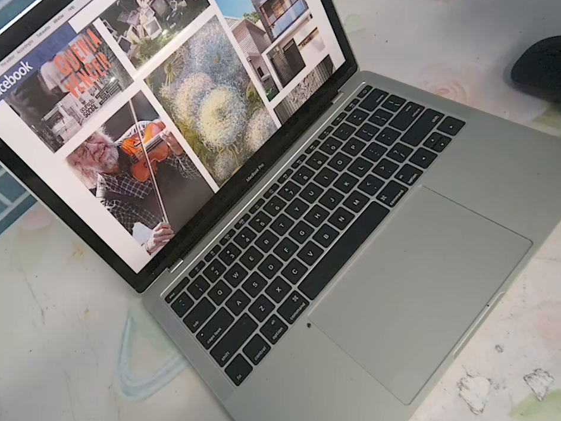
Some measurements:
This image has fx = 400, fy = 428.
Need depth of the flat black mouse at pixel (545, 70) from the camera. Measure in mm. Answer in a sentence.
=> The distance from the camera to the flat black mouse at pixel (545, 70) comes out to 349 mm.
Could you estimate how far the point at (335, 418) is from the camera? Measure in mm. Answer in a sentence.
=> Looking through the camera, the point at (335, 418) is about 264 mm away.
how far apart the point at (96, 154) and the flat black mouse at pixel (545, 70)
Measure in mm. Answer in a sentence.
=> The 3D distance between the point at (96, 154) and the flat black mouse at pixel (545, 70) comes to 362 mm.
